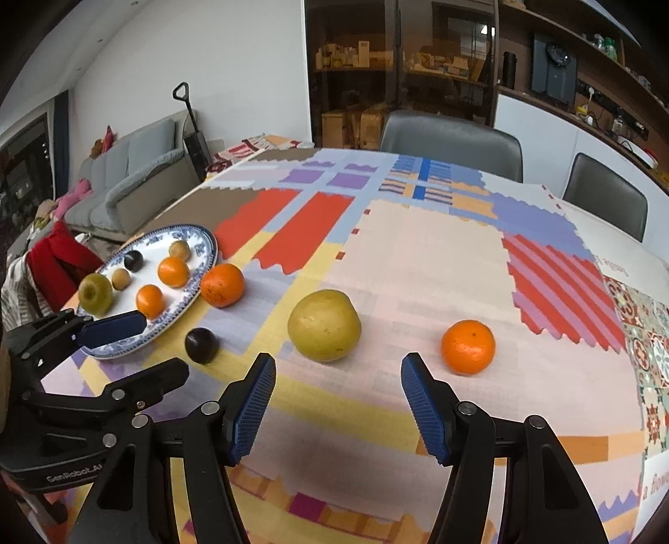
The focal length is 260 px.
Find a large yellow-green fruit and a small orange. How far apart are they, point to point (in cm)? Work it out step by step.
Large yellow-green fruit: at (324, 324), depth ≈ 15.4 cm
Small orange: at (149, 303), depth ≈ 19.0 cm
Gap across the image ≈ 16.4 cm
Depth gap = 19.0 − 15.4 = 3.6 cm
Total distance = √(gap across the image² + depth gap²) = √(16.4² + 3.6²) = 16.8 cm
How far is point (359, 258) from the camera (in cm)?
25.9
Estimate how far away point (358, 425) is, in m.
0.146
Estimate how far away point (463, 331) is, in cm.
15.6
